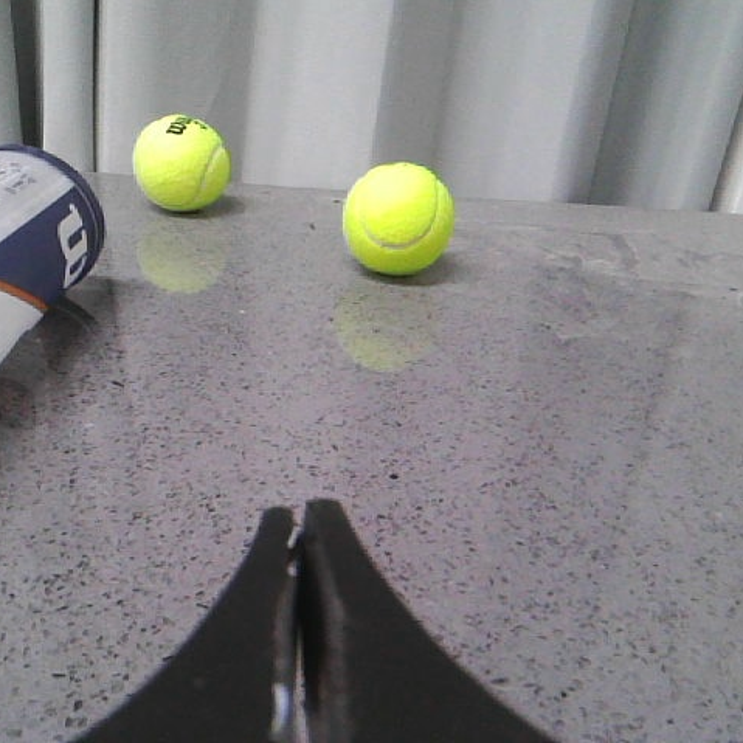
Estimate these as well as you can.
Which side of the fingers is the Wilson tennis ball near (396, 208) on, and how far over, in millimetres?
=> 48 mm to the right, roughly.
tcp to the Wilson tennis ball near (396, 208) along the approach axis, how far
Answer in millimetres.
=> About 334 mm, forward only.
